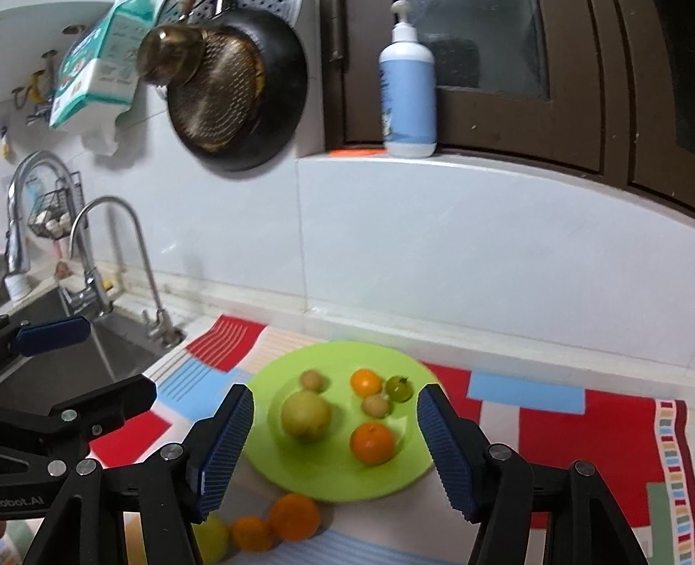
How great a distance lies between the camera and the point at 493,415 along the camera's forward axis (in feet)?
0.99

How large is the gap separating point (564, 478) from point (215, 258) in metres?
0.50

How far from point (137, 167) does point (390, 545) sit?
65.9cm

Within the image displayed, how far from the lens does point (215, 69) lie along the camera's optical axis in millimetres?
287

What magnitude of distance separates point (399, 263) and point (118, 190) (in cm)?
58.1

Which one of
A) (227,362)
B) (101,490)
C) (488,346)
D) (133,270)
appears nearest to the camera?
(101,490)

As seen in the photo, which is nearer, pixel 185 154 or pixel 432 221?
pixel 432 221

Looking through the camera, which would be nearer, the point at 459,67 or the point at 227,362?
the point at 459,67

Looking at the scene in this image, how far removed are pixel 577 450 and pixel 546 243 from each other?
0.742ft

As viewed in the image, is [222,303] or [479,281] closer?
[479,281]

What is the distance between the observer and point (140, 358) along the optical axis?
426mm

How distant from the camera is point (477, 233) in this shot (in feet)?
1.03

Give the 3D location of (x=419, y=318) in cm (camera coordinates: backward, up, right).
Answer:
(-38.1, -4.4, 8.9)

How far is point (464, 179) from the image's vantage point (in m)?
0.30

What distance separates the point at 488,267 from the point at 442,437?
0.27 m

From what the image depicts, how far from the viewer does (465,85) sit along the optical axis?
313 millimetres

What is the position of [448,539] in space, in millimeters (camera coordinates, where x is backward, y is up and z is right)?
(-182, -204, 85)

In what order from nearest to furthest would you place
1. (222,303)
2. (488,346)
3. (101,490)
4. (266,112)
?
(101,490)
(266,112)
(488,346)
(222,303)

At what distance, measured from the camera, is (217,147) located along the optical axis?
1.125 ft

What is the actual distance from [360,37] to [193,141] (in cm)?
25.7

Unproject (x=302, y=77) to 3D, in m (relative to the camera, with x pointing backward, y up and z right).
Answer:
(-0.296, 0.230, -0.048)

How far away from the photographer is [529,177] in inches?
10.53

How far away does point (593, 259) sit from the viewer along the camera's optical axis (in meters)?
0.27
